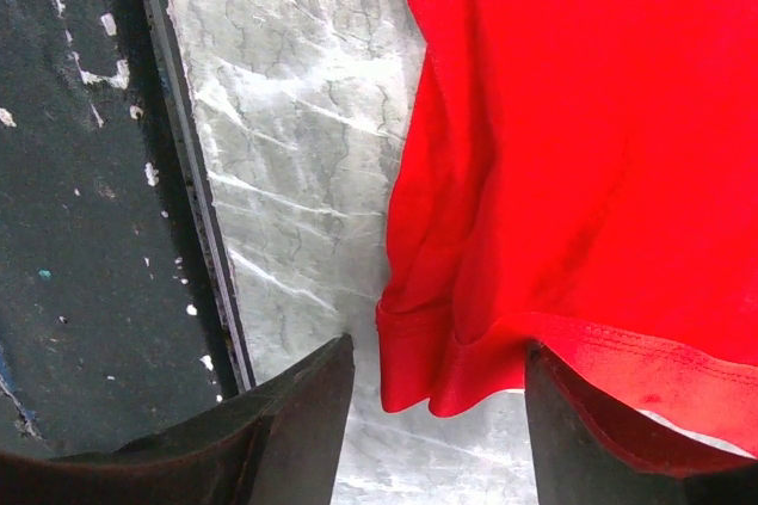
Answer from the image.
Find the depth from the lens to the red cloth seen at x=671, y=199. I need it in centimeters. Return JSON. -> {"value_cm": 12.4}
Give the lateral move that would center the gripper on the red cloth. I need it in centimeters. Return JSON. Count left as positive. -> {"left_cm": -5.8}
